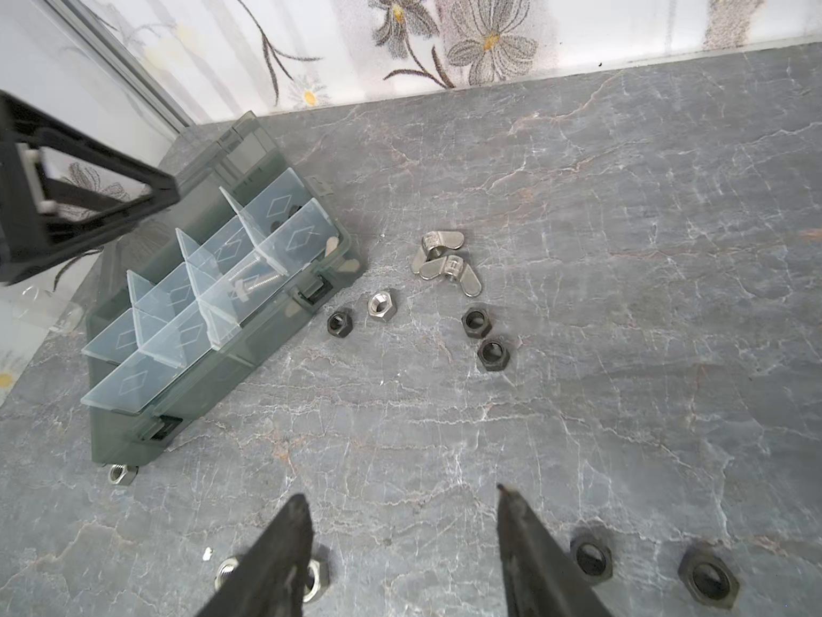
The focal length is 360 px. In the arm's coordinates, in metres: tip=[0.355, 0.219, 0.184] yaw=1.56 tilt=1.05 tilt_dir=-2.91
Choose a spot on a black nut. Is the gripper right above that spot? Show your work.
Black nut: pixel (711, 582)
Where the gripper would land: (503, 527)
Offset right in the image ≈ 0.100 m
Offset up in the image ≈ -0.026 m
Image right, in the arm's axes = (cos(yaw), sin(yaw)) = (cos(1.56), sin(1.56)) = (0.011, 1.000)
Image up, in the arm's axes = (-sin(yaw), cos(yaw)) = (-1.000, 0.011)
Move = offset right × image right + offset up × image up = 0.100 × (0.011, 1.000) + (-0.026) × (-1.000, 0.011) = (0.027, 0.100) m
New position = tip + move = (0.355, 0.219) + (0.027, 0.100) = (0.382, 0.319) m
Distance to move = √(0.027² + 0.100²) = 0.104 m
Lined up (within 0.02 m)? 0.104 ≥ 0.02, so no
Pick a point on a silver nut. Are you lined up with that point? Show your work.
Silver nut: pixel (379, 306)
Where the gripper would land: (503, 527)
Offset right in the image ≈ -0.085 m
Offset up in the image ≈ 0.168 m
Image right, in the arm's axes = (cos(yaw), sin(yaw)) = (cos(1.56), sin(1.56)) = (0.011, 1.000)
Image up, in the arm's axes = (-sin(yaw), cos(yaw)) = (-1.000, 0.011)
Move = offset right × image right + offset up × image up = -0.085 × (0.011, 1.000) + 0.168 × (-1.000, 0.011) = (-0.169, -0.083) m
New position = tip + move = (0.355, 0.219) + (-0.169, -0.083) = (0.186, 0.136) m
Distance to move = √((-0.169)² + (-0.083)²) = 0.188 m
Lined up (within 0.02 m)? 0.188 ≥ 0.02, so no
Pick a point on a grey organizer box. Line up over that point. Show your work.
Grey organizer box: pixel (230, 297)
Where the gripper would land: (503, 527)
Offset right in the image ≈ -0.233 m
Offset up in the image ≈ 0.190 m
Image right, in the arm's axes = (cos(yaw), sin(yaw)) = (cos(1.56), sin(1.56)) = (0.011, 1.000)
Image up, in the arm's axes = (-sin(yaw), cos(yaw)) = (-1.000, 0.011)
Move = offset right × image right + offset up × image up = -0.233 × (0.011, 1.000) + 0.190 × (-1.000, 0.011) = (-0.193, -0.231) m
New position = tip + move = (0.355, 0.219) + (-0.193, -0.231) = (0.162, -0.012) m
Distance to move = √((-0.193)² + (-0.231)²) = 0.301 m
Lined up to begin with (within 0.02 m)? 0.301 ≥ 0.02, so no
